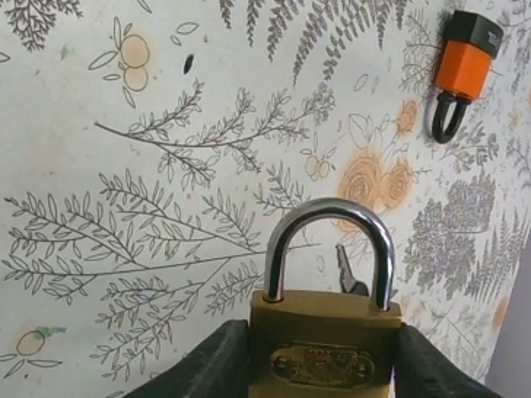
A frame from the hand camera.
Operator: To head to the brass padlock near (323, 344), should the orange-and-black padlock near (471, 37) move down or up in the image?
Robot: down
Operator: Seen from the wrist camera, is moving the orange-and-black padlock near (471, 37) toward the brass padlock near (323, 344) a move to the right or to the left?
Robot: left
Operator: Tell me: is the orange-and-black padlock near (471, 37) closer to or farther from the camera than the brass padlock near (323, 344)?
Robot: farther
